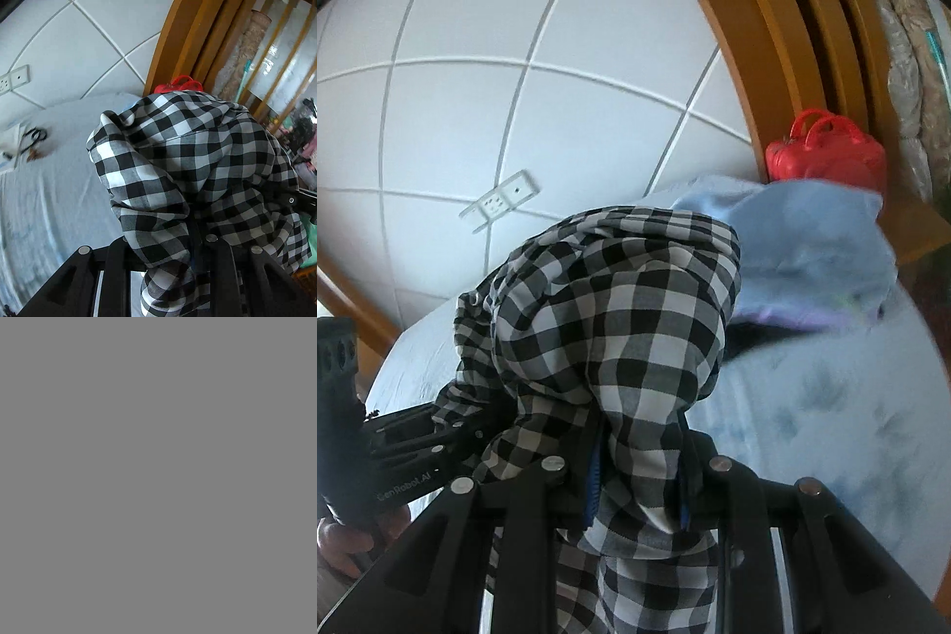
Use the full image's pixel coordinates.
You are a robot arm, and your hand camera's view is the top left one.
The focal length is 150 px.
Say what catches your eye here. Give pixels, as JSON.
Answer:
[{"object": "pale blue bed sheet", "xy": [33, 207]}]

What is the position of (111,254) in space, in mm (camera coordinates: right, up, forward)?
(-29, -55, 71)

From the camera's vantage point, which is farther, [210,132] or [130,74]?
[130,74]

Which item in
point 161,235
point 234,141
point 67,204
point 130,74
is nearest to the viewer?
point 161,235

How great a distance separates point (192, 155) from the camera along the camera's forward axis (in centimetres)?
12.2

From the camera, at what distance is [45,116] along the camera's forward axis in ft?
1.387

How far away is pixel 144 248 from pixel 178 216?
3.4cm

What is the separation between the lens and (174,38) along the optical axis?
1.719 ft

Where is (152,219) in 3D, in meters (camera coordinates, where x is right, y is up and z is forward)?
(-0.004, -0.040, 0.093)

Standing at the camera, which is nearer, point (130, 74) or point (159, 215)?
point (159, 215)

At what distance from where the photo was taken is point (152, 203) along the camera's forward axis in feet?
0.324

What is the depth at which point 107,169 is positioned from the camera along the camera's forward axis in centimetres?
10.2

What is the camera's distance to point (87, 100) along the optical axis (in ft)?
1.749

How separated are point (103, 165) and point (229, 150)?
10.4 cm

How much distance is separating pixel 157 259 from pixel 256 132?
0.136 m

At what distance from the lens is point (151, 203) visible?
0.099m

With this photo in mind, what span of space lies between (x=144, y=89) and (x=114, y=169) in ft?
2.575

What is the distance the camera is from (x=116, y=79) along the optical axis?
26.05 inches
